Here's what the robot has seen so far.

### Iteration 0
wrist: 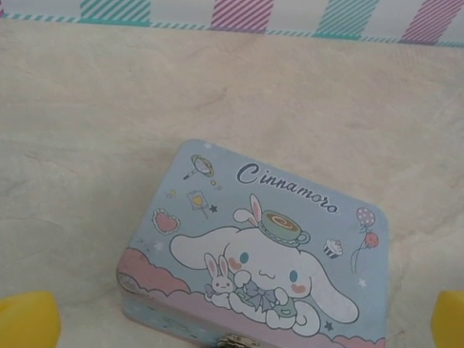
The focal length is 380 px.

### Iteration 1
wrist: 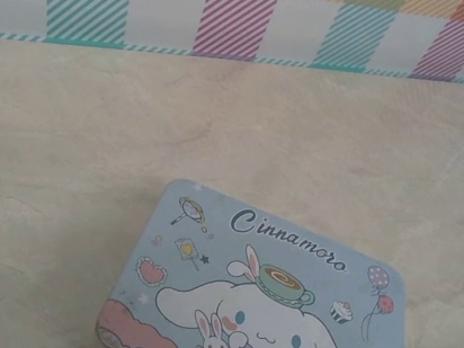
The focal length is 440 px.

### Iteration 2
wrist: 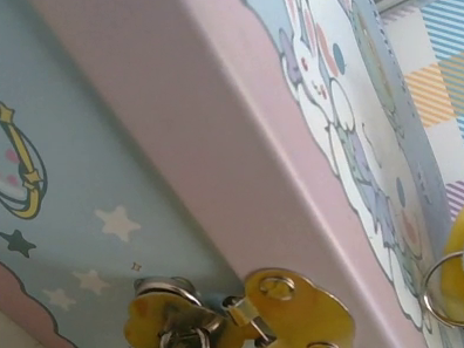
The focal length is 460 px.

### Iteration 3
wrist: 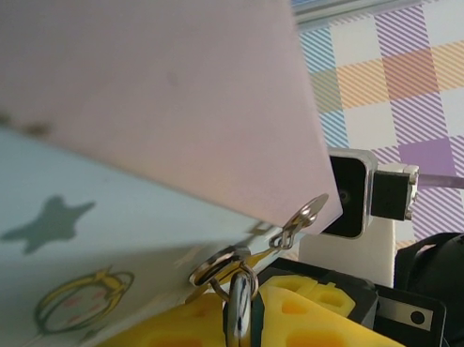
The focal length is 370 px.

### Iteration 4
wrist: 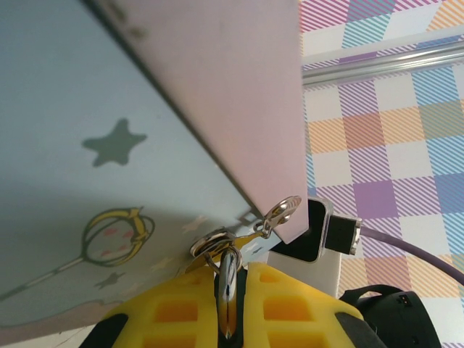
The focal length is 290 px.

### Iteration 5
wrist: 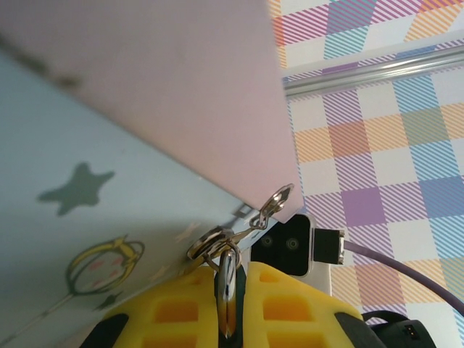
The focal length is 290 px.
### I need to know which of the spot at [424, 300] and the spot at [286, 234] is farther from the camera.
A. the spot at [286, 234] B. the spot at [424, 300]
B

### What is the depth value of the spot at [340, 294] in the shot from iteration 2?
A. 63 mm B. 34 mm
A

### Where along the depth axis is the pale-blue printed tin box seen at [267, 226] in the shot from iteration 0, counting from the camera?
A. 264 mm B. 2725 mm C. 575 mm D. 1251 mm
A

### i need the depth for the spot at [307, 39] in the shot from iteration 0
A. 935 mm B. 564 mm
B

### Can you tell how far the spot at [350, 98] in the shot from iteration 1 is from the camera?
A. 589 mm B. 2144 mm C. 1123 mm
A

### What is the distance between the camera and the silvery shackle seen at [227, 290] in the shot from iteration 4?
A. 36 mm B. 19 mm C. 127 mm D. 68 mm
D

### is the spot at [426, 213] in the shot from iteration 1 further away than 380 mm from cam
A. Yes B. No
A

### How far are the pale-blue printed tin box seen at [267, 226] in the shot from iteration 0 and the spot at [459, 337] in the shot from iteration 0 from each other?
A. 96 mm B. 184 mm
B

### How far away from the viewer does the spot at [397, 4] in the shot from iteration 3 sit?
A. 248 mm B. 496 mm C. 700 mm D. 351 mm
C

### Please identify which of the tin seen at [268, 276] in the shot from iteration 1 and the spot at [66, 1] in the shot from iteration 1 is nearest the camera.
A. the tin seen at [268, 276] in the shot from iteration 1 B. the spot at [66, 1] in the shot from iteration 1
A

